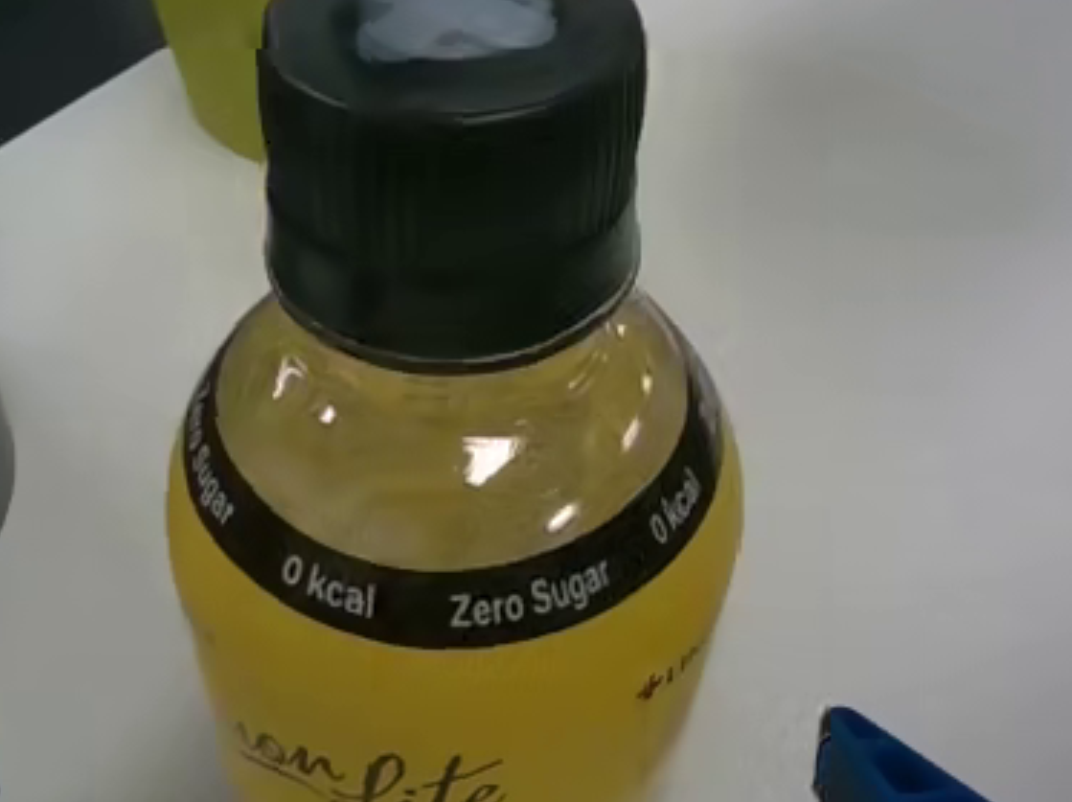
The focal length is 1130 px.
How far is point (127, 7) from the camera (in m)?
2.068
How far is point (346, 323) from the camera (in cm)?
9.1
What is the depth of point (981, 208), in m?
0.398
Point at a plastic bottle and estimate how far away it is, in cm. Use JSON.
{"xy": [449, 559], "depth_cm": 9.8}
